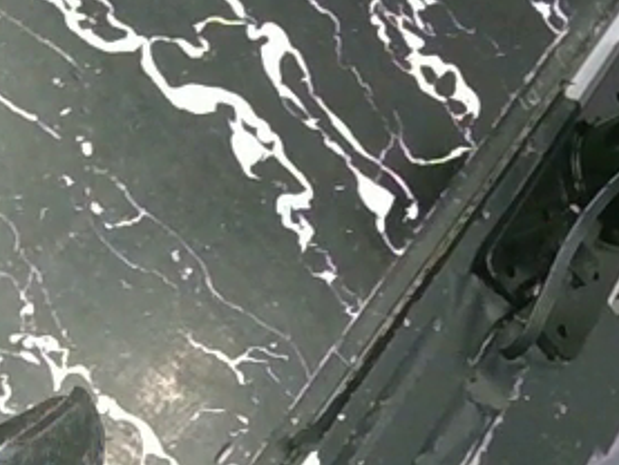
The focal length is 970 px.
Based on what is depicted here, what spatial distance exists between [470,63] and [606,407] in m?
0.18

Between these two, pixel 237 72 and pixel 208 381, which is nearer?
pixel 208 381

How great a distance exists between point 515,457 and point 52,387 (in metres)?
0.21

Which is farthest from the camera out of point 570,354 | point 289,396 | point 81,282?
point 570,354

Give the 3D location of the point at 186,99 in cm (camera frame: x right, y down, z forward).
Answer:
(-4.6, -5.0, 38.2)

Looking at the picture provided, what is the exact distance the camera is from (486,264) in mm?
435

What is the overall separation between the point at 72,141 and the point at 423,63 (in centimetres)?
17.6

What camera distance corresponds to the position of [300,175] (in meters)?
0.40

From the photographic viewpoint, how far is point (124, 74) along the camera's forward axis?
37.0 centimetres

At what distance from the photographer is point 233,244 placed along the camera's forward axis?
1.229 feet

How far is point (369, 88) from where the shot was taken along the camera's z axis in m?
0.43

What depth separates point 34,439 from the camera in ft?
0.42

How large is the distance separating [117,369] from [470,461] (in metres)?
0.16

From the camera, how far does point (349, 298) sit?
39.6 cm

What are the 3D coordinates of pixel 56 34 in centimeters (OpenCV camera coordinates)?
(-8.9, -7.0, 36.0)

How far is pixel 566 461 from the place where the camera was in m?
0.43

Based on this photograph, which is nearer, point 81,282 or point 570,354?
point 81,282

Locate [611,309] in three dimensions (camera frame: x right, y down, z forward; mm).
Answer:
(152, 39, 473)

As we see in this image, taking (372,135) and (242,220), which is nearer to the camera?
(242,220)

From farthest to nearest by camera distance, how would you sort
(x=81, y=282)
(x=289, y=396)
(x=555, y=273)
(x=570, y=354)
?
(x=570, y=354) → (x=555, y=273) → (x=289, y=396) → (x=81, y=282)

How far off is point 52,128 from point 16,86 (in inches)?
0.72

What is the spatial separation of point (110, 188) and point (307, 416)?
11.3 centimetres

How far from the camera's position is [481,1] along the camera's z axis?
19.13 inches
